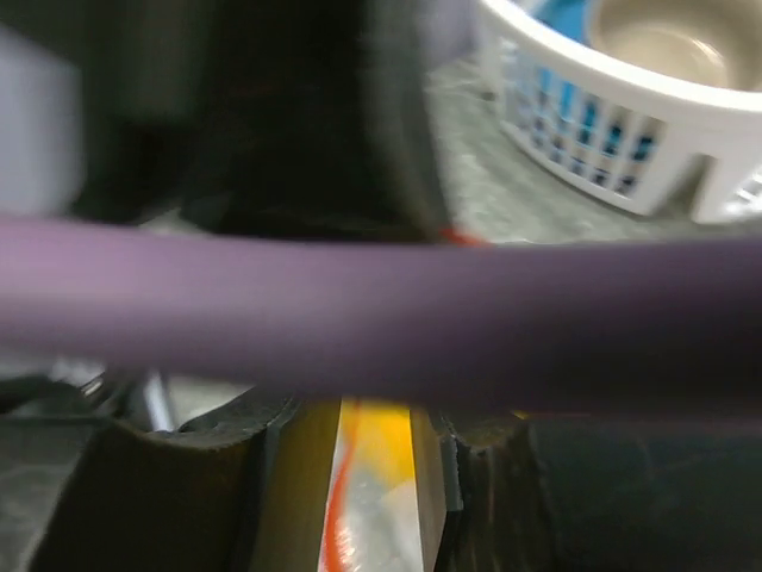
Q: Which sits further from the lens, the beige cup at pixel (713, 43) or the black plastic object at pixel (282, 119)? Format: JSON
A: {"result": "beige cup"}
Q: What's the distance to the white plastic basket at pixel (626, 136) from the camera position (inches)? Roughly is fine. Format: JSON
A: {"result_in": 13}
